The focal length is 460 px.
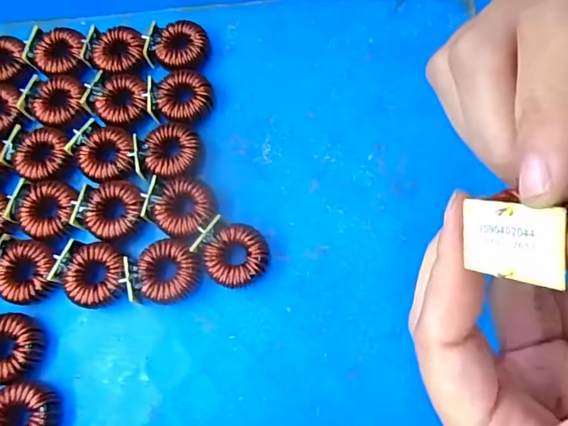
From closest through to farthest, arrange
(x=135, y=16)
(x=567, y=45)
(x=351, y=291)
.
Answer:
(x=567, y=45) < (x=351, y=291) < (x=135, y=16)

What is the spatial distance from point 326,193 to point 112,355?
15.5 centimetres

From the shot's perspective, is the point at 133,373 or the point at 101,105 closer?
the point at 133,373

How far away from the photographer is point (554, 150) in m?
0.099

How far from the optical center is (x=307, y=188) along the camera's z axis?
0.932 feet

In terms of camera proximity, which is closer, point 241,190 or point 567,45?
point 567,45

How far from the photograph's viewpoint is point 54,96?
0.307 meters

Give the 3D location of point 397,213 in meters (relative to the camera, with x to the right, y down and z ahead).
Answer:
(0.068, 0.000, 0.272)

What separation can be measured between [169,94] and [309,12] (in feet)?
0.376

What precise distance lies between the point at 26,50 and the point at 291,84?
0.182m

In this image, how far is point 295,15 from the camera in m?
0.321

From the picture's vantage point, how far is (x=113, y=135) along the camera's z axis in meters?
0.295

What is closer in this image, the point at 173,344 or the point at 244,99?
the point at 173,344

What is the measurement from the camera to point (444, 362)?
131 millimetres

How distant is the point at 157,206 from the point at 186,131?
0.051 metres

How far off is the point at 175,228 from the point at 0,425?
0.132 meters

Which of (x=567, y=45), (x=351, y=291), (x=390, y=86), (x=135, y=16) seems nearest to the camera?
(x=567, y=45)

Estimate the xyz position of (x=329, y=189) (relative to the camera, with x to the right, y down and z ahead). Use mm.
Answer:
(28, -14, 282)

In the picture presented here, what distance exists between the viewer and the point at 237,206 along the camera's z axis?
284mm

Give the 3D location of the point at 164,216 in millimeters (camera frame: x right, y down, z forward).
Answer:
(-70, 2, 274)

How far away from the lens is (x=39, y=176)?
29.3cm

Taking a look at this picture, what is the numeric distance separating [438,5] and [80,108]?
0.251 meters

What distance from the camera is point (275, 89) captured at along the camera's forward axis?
0.307 meters
